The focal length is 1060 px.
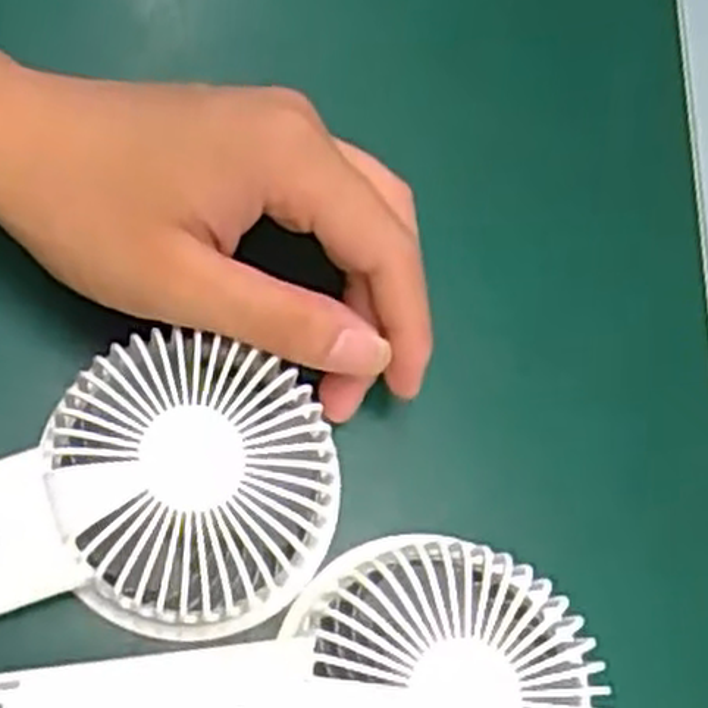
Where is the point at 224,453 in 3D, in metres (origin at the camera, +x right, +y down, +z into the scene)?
(-0.035, 0.026, 0.281)

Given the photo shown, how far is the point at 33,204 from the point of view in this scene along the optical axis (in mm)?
275

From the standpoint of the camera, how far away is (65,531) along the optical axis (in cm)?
27.3

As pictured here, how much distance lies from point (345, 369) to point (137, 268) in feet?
0.220

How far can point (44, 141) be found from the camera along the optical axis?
27.7cm

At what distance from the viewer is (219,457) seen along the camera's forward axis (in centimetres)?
28.0

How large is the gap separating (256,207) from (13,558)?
11.4 centimetres

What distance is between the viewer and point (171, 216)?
275 millimetres

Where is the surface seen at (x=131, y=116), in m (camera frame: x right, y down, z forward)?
(-0.062, -0.066, 0.289)

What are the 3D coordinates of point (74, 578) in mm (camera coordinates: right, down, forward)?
(-75, 60, 277)

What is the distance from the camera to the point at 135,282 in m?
0.279

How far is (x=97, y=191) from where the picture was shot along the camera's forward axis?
0.274 m

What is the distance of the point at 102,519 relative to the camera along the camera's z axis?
0.274m

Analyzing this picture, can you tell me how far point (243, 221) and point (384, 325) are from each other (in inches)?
2.03

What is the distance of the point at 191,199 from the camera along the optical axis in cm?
27.6

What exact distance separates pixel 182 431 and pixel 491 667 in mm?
100

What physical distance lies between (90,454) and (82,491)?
0.034 feet
